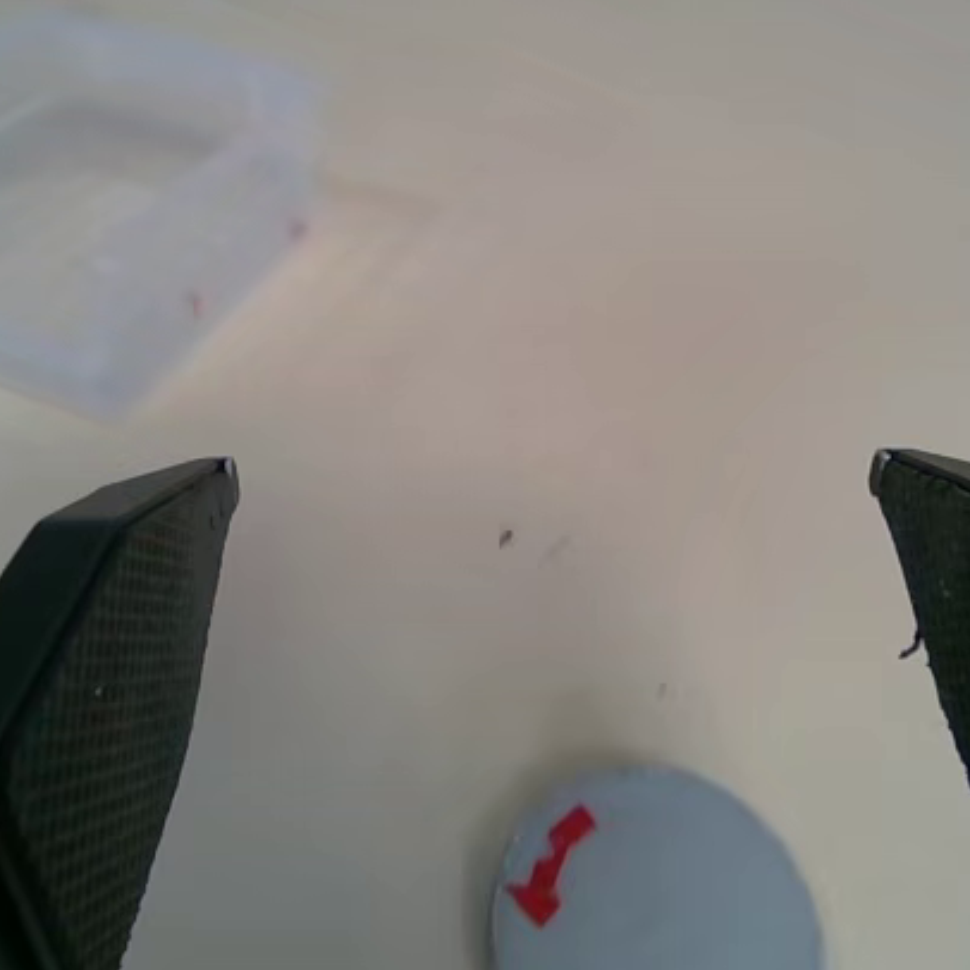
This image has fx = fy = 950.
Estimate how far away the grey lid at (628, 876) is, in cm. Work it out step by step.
True size ≈ 4.4 cm
Edges: (495, 876), (801, 876)
Size in the image = 801 − 495 = 306 px
Distance = focal length × true size ÷ size in the image = 950 × 4.4 ÷ 306 = 13.7 cm
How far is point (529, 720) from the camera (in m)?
0.160
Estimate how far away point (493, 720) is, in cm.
16.0
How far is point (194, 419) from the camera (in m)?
0.217
